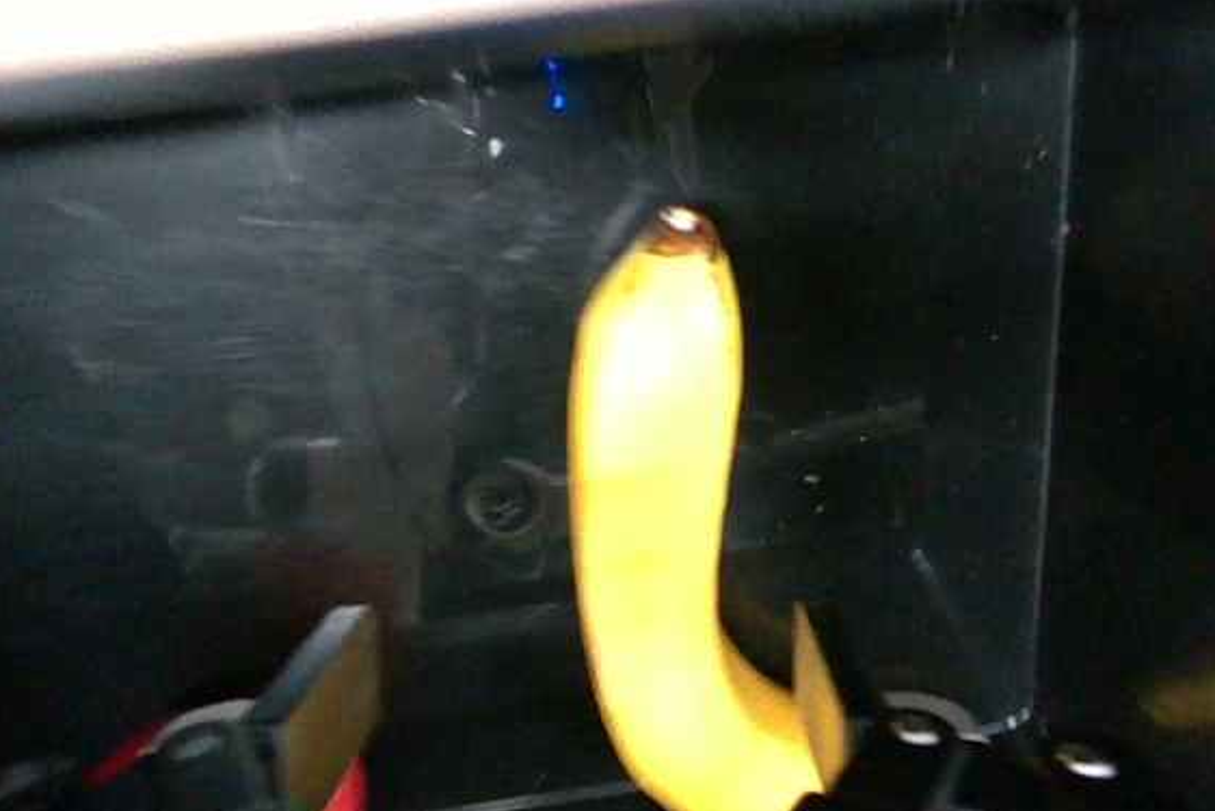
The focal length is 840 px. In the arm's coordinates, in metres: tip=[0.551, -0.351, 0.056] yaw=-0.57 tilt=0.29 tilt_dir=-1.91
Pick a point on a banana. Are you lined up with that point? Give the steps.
Banana: at (653, 502)
Going straight down, the gripper lands at: (587, 538)
Error right in the picture ~ 0.015 m
Error up in the picture ~ 0.010 m
Picture right, in the arm's axes = (cos(yaw), sin(yaw)) = (cos(-0.57), sin(-0.57)) = (0.842, -0.540)
Picture up, in the arm's axes = (-sin(yaw), cos(yaw)) = (0.540, 0.842)
Move = error right * picture right + error up * picture up = 0.015 * (0.842, -0.540) + 0.010 * (0.540, 0.842) = (0.018, 0.000) m
Goal = tip + move = (0.551, -0.351) + (0.018, 0.000) = (0.569, -0.351) m
Distance to move = sqrt(0.018**2 + 0.000**2) = 0.018 m
Lined up (within 0.02 m)? 0.018 < 0.02, so yes
